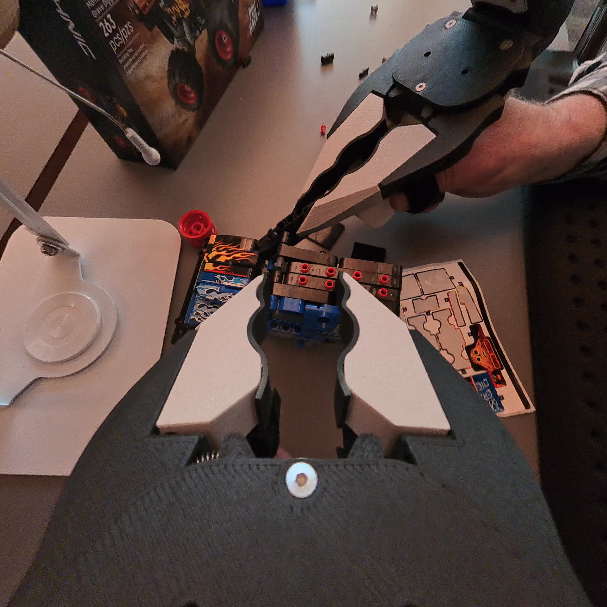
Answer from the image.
### Can you tell me whether the beam near (284,225) or the partly built truck near (305,274) is closer to the camera?
partly built truck

### How far is the partly built truck near (305,274) located from the red wheel hub near (196,227) in centimetres? Round it. Number only.
15

### How far does the red wheel hub near (196,227) lie from the point of view of this shot in centimetres? Round it. Number only.
25

### Along the viewing direction, how far away is the point at (543,147) in centimetres? Round it. Number only.
18

### How far into the scene is the sticker sheet near (460,328), counting from the camera in centimetres? Round it. Number only.
24

### Depth-wise, which is further back, the point at (101,80) or the point at (581,11)?
point at (581,11)

### distance camera the point at (329,55)
[centimetres] Round it. Number only.
33

